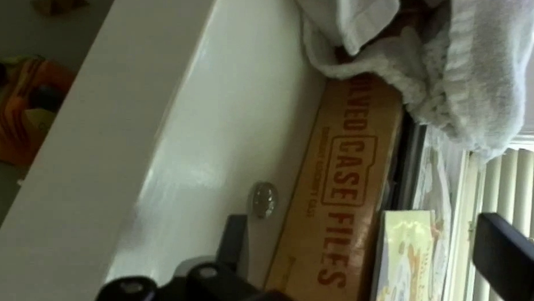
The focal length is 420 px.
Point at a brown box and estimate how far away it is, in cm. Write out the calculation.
Pixel: (324, 255)
Opposite edges: (297, 182), (379, 207)
Size in pixels = sqrt((379 - 297)**2 + (207 - 182)**2) = 86 px
True size ~ 5.2 cm
Distance = focal length * true size / size in pixels = 420 * 5.2 / 86 = 25.4 cm
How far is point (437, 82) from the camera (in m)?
0.258
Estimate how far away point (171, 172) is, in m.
0.164
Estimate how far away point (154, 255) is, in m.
0.159
